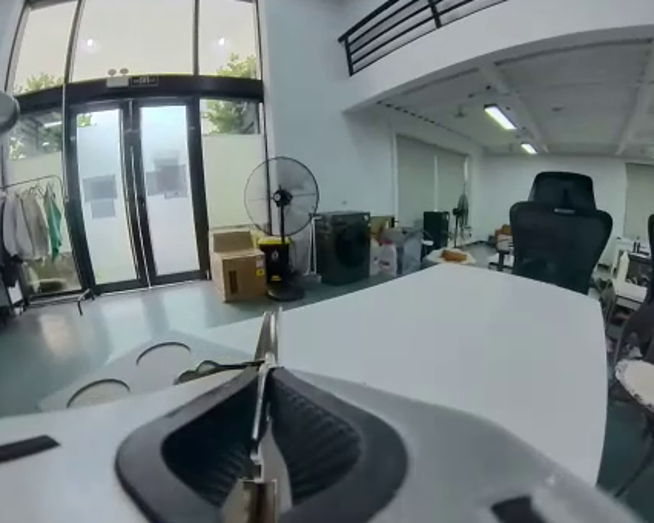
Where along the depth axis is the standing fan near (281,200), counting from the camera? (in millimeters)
Around 2138 millimeters
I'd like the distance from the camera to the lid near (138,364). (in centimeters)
Around 22.3 centimeters
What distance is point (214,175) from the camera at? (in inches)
Around 99.4 inches
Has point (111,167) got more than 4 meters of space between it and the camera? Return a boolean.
False
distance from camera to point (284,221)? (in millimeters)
Around 2280 millimeters
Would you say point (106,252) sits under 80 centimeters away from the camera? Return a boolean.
False
